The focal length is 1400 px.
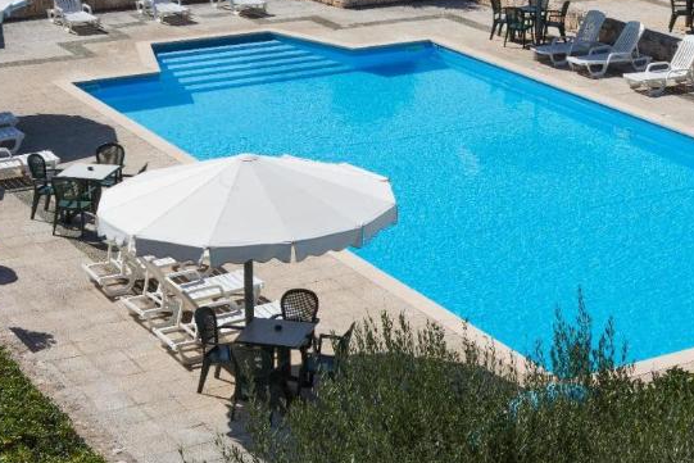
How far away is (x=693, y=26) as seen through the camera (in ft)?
82.2

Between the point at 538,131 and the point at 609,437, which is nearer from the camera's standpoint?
the point at 609,437

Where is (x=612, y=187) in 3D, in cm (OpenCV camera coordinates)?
(371, -61, 1942)

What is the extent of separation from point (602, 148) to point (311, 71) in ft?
21.5

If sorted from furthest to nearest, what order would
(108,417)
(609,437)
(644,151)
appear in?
(644,151) > (108,417) > (609,437)

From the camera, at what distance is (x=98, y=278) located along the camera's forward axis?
49.6 ft

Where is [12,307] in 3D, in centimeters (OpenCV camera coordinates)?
(-340, 77, 1468)

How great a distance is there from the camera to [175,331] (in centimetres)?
1387

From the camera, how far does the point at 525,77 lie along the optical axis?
23.9 metres

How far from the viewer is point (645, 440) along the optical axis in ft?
23.2

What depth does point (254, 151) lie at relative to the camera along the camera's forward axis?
21609mm

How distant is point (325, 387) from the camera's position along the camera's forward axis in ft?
26.0

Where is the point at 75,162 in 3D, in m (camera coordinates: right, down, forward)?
(-3.69, -0.95, 19.43)

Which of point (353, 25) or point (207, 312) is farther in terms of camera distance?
point (353, 25)

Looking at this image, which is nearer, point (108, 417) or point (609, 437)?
point (609, 437)

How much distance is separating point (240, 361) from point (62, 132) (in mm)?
9515

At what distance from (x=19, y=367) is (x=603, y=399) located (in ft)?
20.9

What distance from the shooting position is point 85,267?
15584mm

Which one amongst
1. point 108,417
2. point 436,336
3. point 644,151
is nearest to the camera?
point 436,336

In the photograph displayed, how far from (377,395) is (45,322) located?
7.13 meters

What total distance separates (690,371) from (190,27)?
1645cm

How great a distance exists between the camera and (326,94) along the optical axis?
2427 cm

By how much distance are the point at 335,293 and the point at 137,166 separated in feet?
17.2
